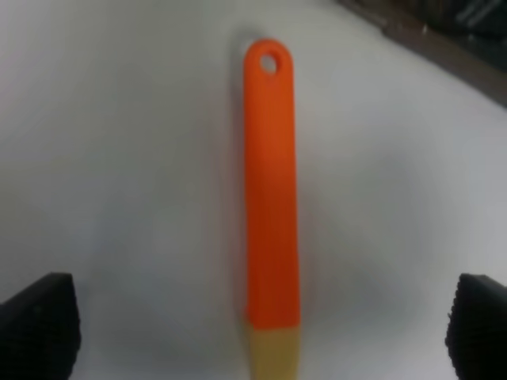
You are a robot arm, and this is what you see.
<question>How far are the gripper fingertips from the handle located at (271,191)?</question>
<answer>3 cm.</answer>
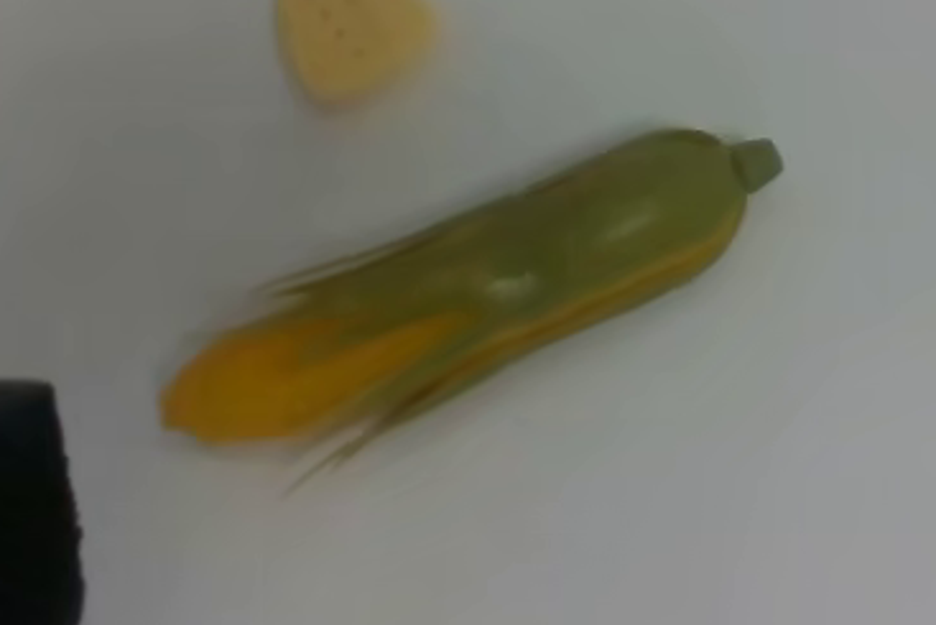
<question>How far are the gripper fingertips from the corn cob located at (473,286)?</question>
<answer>35 cm.</answer>
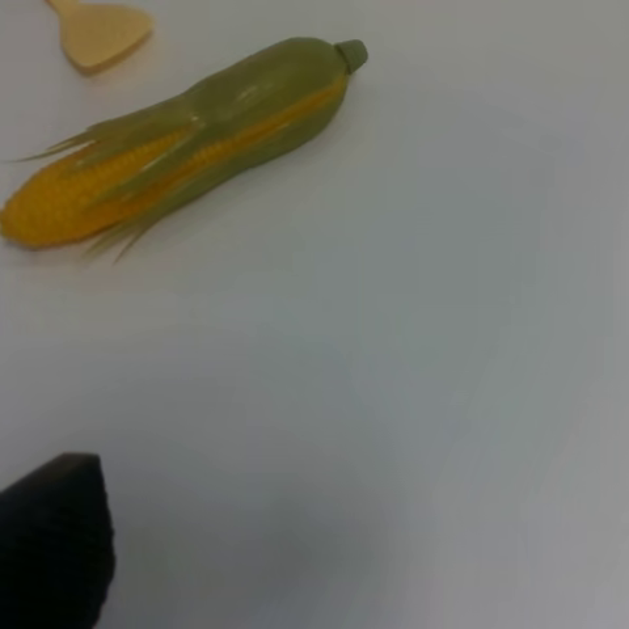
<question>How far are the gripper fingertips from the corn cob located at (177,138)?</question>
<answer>32 cm.</answer>
